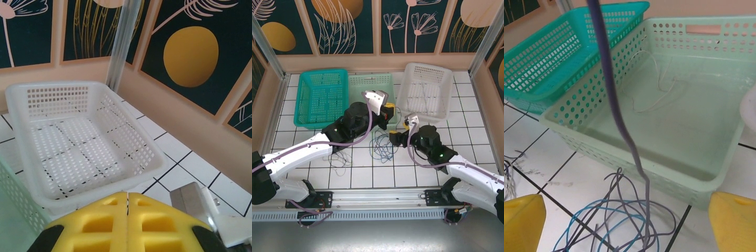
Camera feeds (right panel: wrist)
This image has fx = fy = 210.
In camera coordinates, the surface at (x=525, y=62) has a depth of 49.1 cm.
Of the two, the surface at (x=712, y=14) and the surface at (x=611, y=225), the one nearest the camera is the surface at (x=611, y=225).
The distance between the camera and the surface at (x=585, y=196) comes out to 28.7 cm.
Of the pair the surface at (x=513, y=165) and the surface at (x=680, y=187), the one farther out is the surface at (x=513, y=165).
